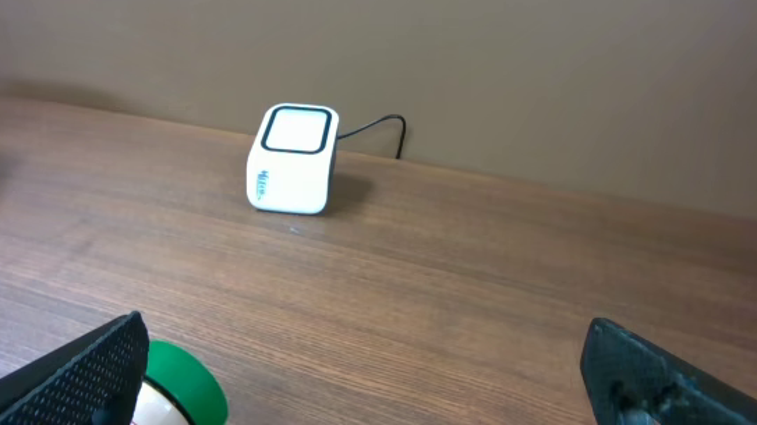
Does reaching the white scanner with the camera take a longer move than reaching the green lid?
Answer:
Yes.
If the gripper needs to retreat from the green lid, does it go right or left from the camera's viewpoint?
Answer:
Right.
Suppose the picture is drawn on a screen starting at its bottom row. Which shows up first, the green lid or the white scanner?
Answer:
The green lid.
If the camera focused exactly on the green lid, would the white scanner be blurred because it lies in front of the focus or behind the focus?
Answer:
Behind the focus.
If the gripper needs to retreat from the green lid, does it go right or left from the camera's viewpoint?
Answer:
Right.
